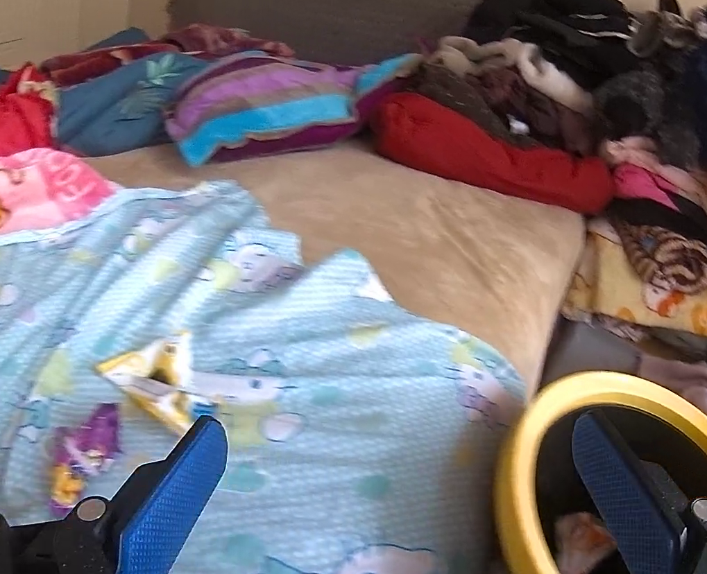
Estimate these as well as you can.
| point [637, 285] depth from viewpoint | 71.1 cm |
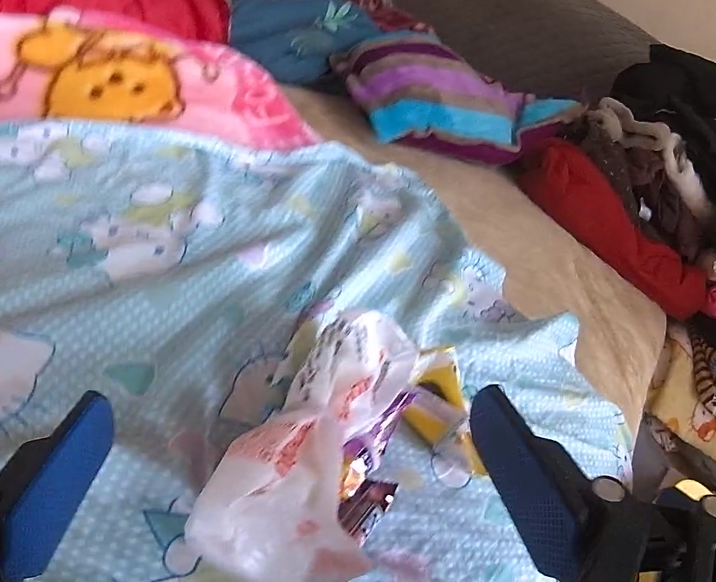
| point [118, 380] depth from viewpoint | 21.2 cm |
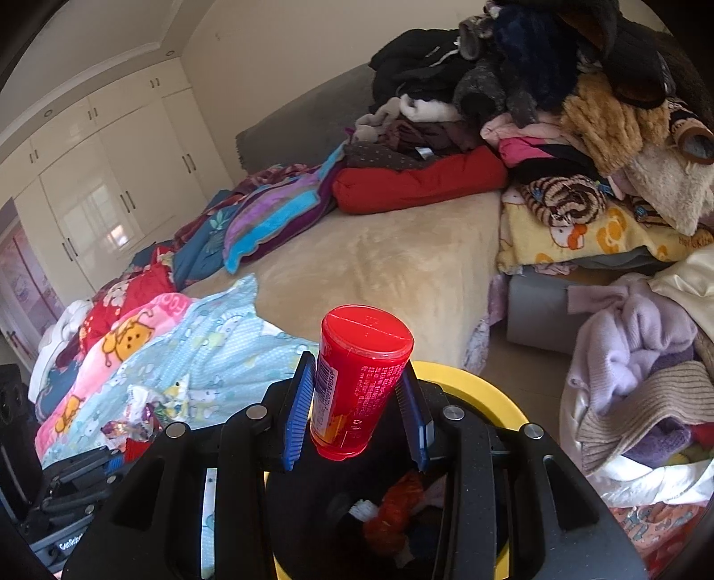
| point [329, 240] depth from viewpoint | 71.6 cm |
